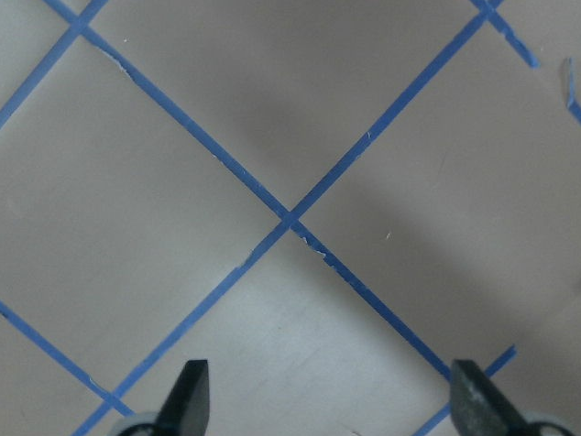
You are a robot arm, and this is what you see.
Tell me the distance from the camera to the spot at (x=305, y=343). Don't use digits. forty centimetres
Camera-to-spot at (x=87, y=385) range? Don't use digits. forty centimetres
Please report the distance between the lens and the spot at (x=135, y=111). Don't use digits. thirty-seven centimetres
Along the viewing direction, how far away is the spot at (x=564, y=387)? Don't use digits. forty-one centimetres
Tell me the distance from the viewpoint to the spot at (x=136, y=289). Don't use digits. thirty-nine centimetres
